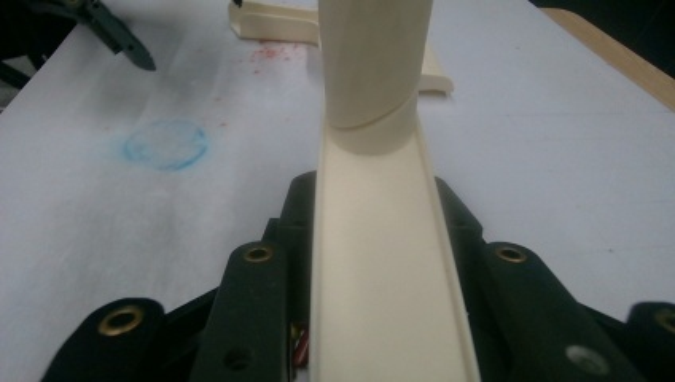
Q1. Which has the larger depth value, point <602, 161> or the brush located at <382, 263>?
A1. point <602, 161>

Q2. What's the camera's distance to point <31, 206>? [metres] Round it. Number only.
A2. 0.17

Q3. How far does the camera sit from point <352, 250>? [metres] Round it. Number only.
A3. 0.08

Q4. Which one is deeper in the image, point <371, 124> or point <110, 81>?
A4. point <110, 81>

Q5. Distance from the brush located at <382, 263> to point <175, 96>? [metres] Round it. Number only.
A5. 0.22

Q6. Depth estimate for point <430, 284>, please. [metres] Round it. Number only.
A6. 0.07

Q7. how far away is point <175, 96> from the camera in this shot
[metres] Round it. Number only.
A7. 0.24

